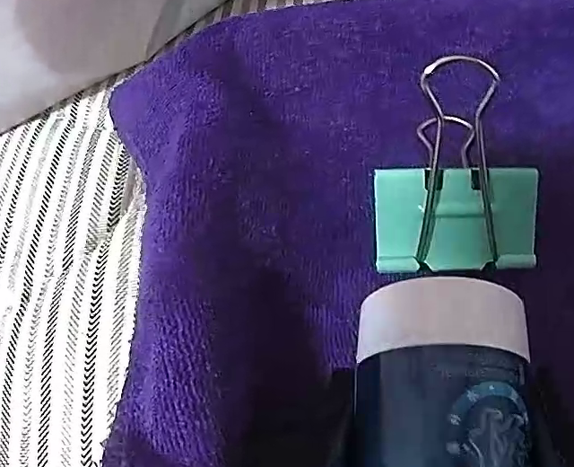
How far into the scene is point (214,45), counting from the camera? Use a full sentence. The camera sees point (214,45) at a depth of 0.157 meters.
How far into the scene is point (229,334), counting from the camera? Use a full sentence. The camera sees point (229,334) at a depth of 0.115 meters.
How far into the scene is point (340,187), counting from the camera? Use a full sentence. The camera sees point (340,187) at a depth of 0.154 meters.
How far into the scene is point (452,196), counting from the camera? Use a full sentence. The camera sees point (452,196) at a depth of 0.130 meters.
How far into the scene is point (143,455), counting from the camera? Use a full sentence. The camera sees point (143,455) at a depth of 0.095 meters.
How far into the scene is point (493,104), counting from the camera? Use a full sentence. The camera sees point (493,104) at a depth of 0.160 meters.
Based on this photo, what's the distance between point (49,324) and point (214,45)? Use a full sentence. distance from point (49,324) to point (214,45) is roughly 0.098 meters
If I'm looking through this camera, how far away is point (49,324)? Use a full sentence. The distance from the camera to point (49,324) is 0.163 meters.
